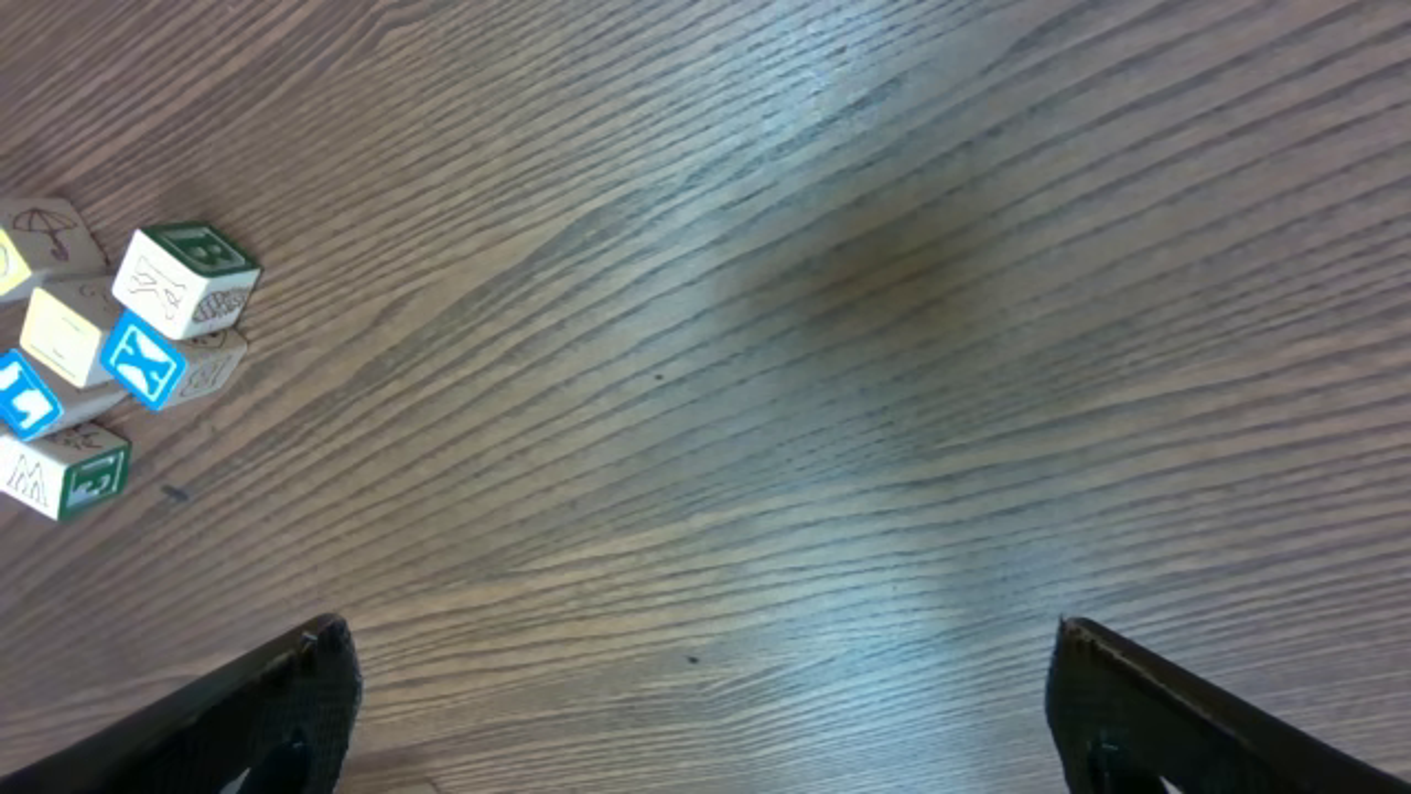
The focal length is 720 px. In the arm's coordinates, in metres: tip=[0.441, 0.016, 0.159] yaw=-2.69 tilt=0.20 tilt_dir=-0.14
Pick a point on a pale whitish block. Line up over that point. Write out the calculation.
Pale whitish block: pixel (71, 318)
Where the gripper would land: (781, 350)
Gap right in the picture ≈ -0.265 m
Gap up in the picture ≈ 0.005 m
Picture right, in the arm's axes = (cos(yaw), sin(yaw)) = (cos(-2.69), sin(-2.69)) = (-0.900, -0.436)
Picture up, in the arm's axes = (-sin(yaw), cos(yaw)) = (0.436, -0.900)
Move = gap right × picture right + gap up × picture up = -0.265 × (-0.900, -0.436) + 0.005 × (0.436, -0.900) = (0.241, 0.111) m
Goal = tip + move = (0.441, 0.016) + (0.241, 0.111) = (0.682, 0.127) m
Length of the move = √(0.241² + 0.111²) = 0.265 m
Already lined up (within 0.02 m)? 0.265 ≥ 0.02, so no
